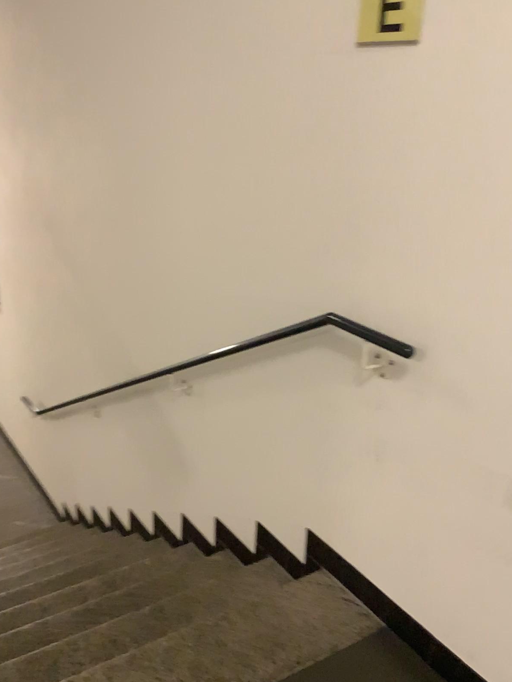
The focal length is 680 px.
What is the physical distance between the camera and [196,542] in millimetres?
3022

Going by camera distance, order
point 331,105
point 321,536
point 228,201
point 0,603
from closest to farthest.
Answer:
1. point 331,105
2. point 321,536
3. point 228,201
4. point 0,603

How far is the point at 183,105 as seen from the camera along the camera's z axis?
2.60 meters

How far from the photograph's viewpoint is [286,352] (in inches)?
89.7

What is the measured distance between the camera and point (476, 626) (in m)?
1.73

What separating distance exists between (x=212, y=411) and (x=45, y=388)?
2047mm

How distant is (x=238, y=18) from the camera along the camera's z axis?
2.17m

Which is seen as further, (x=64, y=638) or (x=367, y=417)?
(x=64, y=638)

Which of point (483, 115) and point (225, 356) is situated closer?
point (483, 115)

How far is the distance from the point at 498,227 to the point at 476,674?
1.13m

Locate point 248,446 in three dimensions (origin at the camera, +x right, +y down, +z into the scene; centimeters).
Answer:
(-3, 40, 257)

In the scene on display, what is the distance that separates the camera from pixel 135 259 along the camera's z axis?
3165mm

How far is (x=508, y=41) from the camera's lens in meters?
1.42

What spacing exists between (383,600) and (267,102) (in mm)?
1564

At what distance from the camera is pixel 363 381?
197cm

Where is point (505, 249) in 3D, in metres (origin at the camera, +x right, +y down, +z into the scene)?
(0.54, -0.20, 1.50)

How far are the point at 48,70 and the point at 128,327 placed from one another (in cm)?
148

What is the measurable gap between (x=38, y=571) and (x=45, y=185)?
2084 mm

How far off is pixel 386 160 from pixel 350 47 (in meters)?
0.31

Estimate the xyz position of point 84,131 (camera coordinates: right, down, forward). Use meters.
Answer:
(-0.88, -1.08, 3.51)

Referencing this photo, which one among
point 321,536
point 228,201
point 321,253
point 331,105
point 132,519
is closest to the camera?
point 331,105

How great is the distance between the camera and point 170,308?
9.66 feet

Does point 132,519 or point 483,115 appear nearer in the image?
point 483,115
